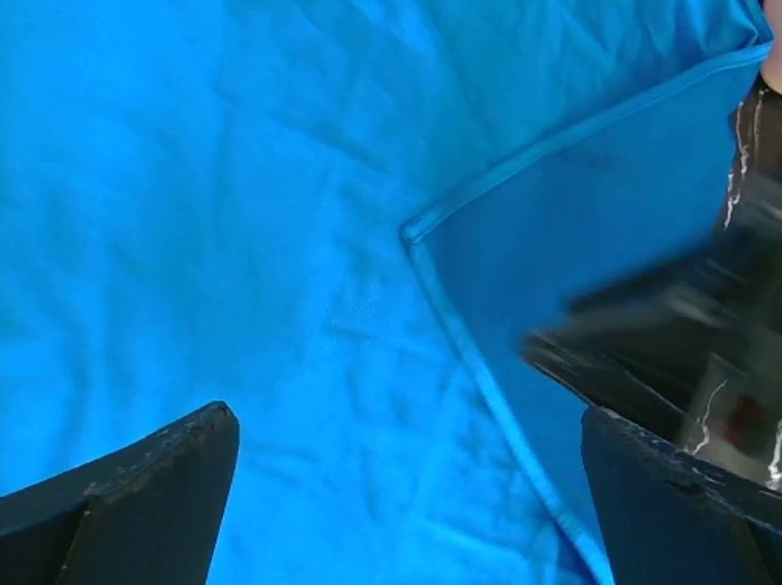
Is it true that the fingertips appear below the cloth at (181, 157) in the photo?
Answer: yes
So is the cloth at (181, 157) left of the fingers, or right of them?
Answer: left
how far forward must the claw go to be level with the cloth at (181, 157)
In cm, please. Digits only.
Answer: 13.4
